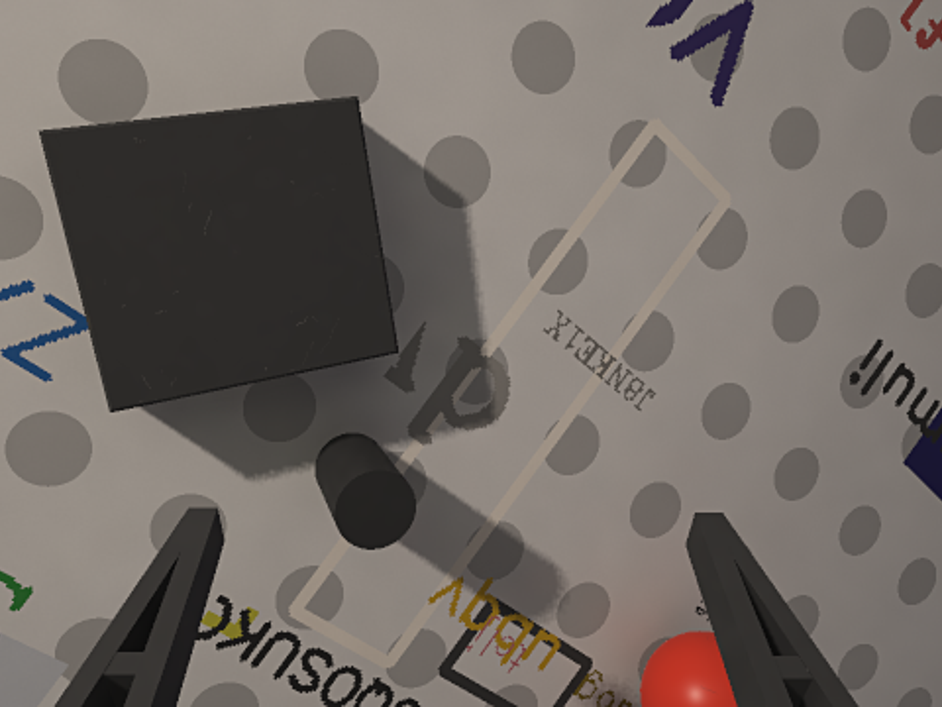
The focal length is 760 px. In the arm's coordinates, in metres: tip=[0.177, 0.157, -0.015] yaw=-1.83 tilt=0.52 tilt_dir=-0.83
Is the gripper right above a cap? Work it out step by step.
Cap: pixel (364, 491)
Spot straight below the gripper: (364, 414)
Offset right in the image ≈ -0.007 m
Offset up in the image ≈ -0.010 m
Image right, in the arm's axes = (cos(yaw), sin(yaw)) = (cos(-1.83), sin(-1.83)) = (-0.256, -0.967)
Image up, in the arm's axes = (-sin(yaw), cos(yaw)) = (0.967, -0.256)
Move = offset right × image right + offset up × image up = -0.007 × (-0.256, -0.967) + (-0.010) × (0.967, -0.256) = (-0.008, 0.009) m
New position = tip + move = (0.177, 0.157) + (-0.008, 0.009) = (0.169, 0.166) m
Distance to move = √((-0.008)² + 0.009²) = 0.012 m
Lined up (within 0.02 m)? 0.012 < 0.02, so yes
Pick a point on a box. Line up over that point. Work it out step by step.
Box: pixel (222, 246)
Spot straight below the gripper: (364, 414)
Offset right in the image ≈ -0.035 m
Offset up in the image ≈ 0.046 m
Image right, in the arm's axes = (cos(yaw), sin(yaw)) = (cos(-1.83), sin(-1.83)) = (-0.256, -0.967)
Image up, in the arm's axes = (-sin(yaw), cos(yaw)) = (0.967, -0.256)
Move = offset right × image right + offset up × image up = -0.035 × (-0.256, -0.967) + 0.046 × (0.967, -0.256) = (0.053, 0.022) m
New position = tip + move = (0.177, 0.157) + (0.053, 0.022) = (0.230, 0.179) m
Distance to move = √(0.053² + 0.022²) = 0.057 m
Lined up already (within 0.02 m)? 0.057 ≥ 0.02, so no
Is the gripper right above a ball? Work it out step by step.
Ball: pixel (687, 674)
Spot straight below the gripper: (364, 414)
Offset right in the image ≈ 0.090 m
Offset up in the image ≈ -0.078 m
Image right, in the arm's axes = (cos(yaw), sin(yaw)) = (cos(-1.83), sin(-1.83)) = (-0.256, -0.967)
Image up, in the arm's axes = (-sin(yaw), cos(yaw)) = (0.967, -0.256)
Move = offset right × image right + offset up × image up = 0.090 × (-0.256, -0.967) + (-0.078) × (0.967, -0.256) = (-0.098, -0.067) m
New position = tip + move = (0.177, 0.157) + (-0.098, -0.067) = (0.079, 0.090) m
Distance to move = √((-0.098)² + (-0.067)²) = 0.119 m
Lined up (within 0.02 m)? 0.119 ≥ 0.02, so no
